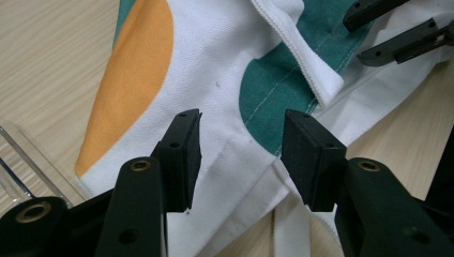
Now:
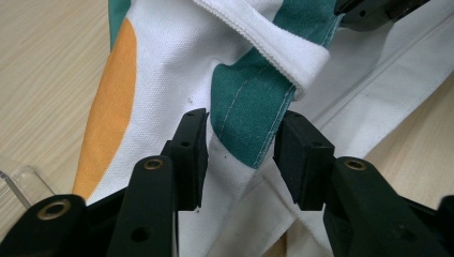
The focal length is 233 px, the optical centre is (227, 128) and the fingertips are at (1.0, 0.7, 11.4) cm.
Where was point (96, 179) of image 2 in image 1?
[114, 139]
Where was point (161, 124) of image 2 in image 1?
[189, 99]
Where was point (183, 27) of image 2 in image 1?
[223, 16]
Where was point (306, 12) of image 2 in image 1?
[319, 20]
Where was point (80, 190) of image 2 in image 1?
[92, 146]
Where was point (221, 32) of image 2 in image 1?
[255, 27]
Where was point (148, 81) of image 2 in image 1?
[185, 58]
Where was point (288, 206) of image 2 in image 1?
[284, 181]
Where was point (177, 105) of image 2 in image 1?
[206, 85]
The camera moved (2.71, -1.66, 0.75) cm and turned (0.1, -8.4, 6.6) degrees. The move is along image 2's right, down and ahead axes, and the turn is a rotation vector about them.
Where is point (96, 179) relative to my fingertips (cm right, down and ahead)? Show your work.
In image 1: (114, 139)
Lens distortion: small
With the camera's turn undone = (114, 139) rotated by (-0.1, 8.4, -6.6) degrees = (155, 149)
Shift in x = 155 − 96 = 59 px
Pixels from centre = 155 − 227 = -72 px
Depth = (focal length × move right − pixels from centre × move ahead) / shift = (233 × 2.71 − (-72) × 0.75) / 59 = (631.43 − (-54)) / 59 = 685.43 / 59 = 11.6 cm
Right of the camera = (x − centre x) × depth / focal length = (96 − 227) × 11.6 / 233 = -6.5 cm
Down from the camera = (y − centre y) × depth / focal length = (179 − 128) × 11.6 / 233 = 2.5 cm
Offset = (right, down, depth) − fingertips = (-6.5, 2.5, 11.6) − (1.0, 0.7, 11.4) = (-7.5, 1.8, 0.2) cm
Would the fingertips close on that exact spot? no
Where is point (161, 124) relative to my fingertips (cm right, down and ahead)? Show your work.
In image 1: (189, 99)
Lens distortion: small
With the camera's turn undone = (189, 99) rotated by (-0.1, 8.4, -6.6) degrees = (220, 102)
Shift in x = 220 − 161 = 59 px
Pixels from centre = 220 − 227 = -7 px
Depth = (focal length × move right − pixels from centre × move ahead) / shift = (233 × 2.71 − (-7) × 0.75) / 59 = (631.43 − (-5.25)) / 59 = 636.68 / 59 = 10.8 cm
Right of the camera = (x − centre x) × depth / focal length = (161 − 227) × 10.8 / 233 = -3.1 cm
Down from the camera = (y − centre y) × depth / focal length = (124 − 128) × 10.8 / 233 = -0.2 cm
Offset = (right, down, depth) − fingertips = (-3.1, -0.2, 10.8) − (1.0, 0.7, 11.4) = (-4.1, -0.9, -0.6) cm
Would the fingertips close on that exact spot? maybe
